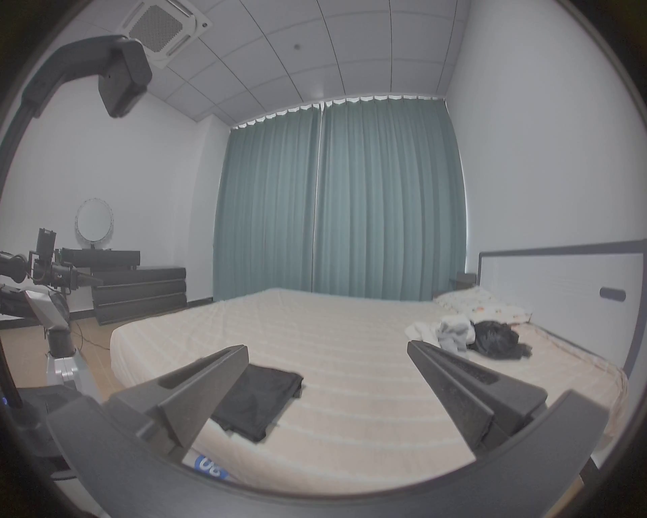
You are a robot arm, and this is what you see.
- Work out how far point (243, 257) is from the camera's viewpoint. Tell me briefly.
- It's 2.29 m away.
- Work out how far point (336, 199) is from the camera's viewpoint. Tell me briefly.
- It's 1.92 m away.
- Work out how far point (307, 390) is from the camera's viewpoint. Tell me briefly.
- It's 0.40 m away.
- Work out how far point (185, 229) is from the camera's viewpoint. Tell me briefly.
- It's 2.00 m away.
